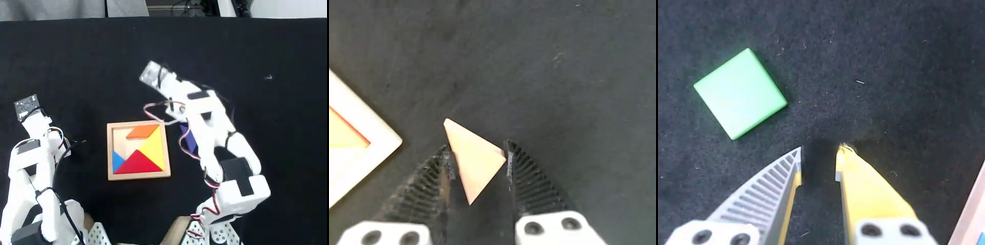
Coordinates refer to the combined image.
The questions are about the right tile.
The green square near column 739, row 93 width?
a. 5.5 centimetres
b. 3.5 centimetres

b.

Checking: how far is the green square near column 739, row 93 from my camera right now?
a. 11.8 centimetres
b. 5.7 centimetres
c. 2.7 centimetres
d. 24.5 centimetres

a.

